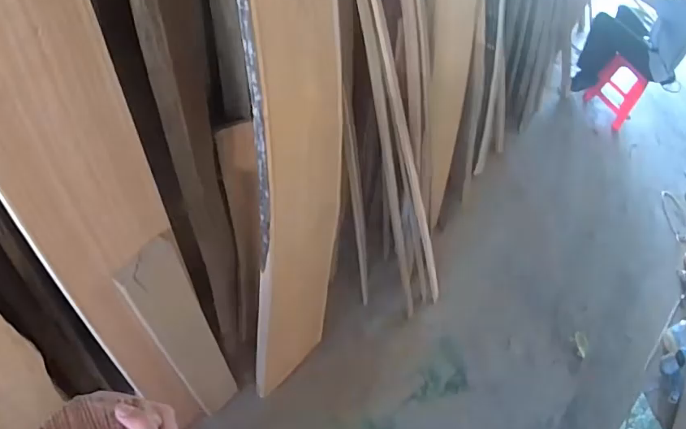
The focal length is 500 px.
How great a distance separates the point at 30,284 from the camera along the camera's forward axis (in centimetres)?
84.0

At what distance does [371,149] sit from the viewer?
1782mm

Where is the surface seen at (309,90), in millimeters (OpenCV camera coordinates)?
(-57, -235, 933)

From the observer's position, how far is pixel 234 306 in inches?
53.43

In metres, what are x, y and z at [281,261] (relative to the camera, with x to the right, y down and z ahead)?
(-0.139, 0.107, 1.120)

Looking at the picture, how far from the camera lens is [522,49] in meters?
2.363

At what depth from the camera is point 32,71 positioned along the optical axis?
1.713 feet

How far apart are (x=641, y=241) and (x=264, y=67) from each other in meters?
2.365

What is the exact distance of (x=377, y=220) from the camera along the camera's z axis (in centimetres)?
188.6

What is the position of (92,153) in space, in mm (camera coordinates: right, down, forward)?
(-367, -95, 671)

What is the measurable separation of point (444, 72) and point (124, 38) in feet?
3.262

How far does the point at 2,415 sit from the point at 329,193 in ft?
3.011

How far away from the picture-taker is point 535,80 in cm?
265.8

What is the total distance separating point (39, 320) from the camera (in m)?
0.910

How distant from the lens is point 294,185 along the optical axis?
103.0 centimetres
